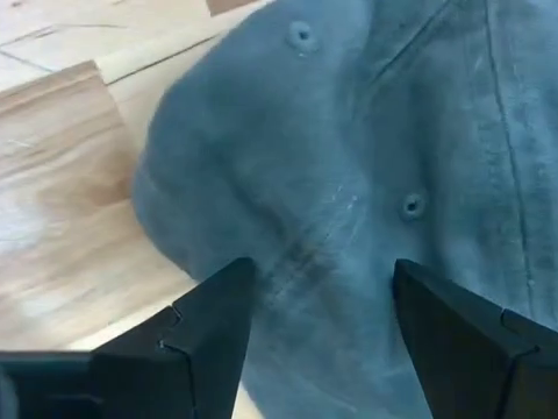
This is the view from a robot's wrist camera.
[request] depth from camera for point (87,293)
Answer in millimeters.
[reply] 131
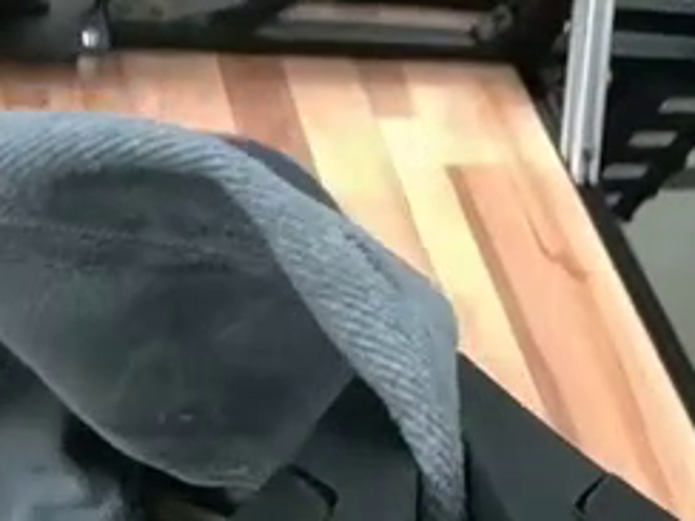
[request] depth from camera for point (596,126)
Answer in millimeters.
[reply] 622
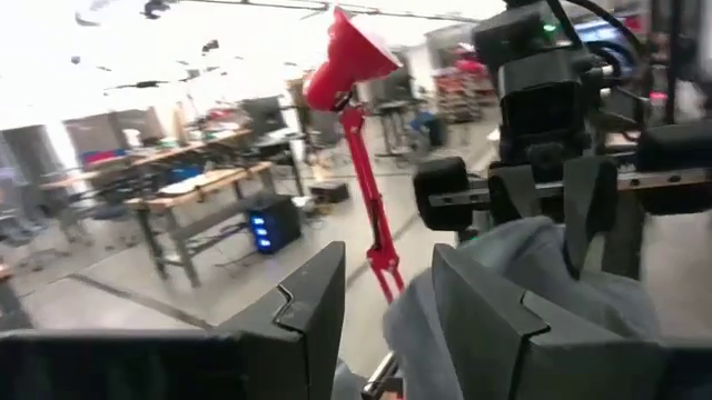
[request] depth from camera for point (152,91)
Answer in millimeters.
[reply] 4071
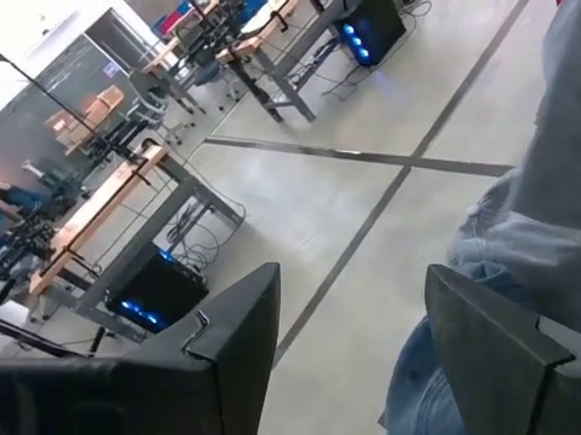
[request] depth from camera for point (210,297)
Answer in millimeters.
[reply] 2751
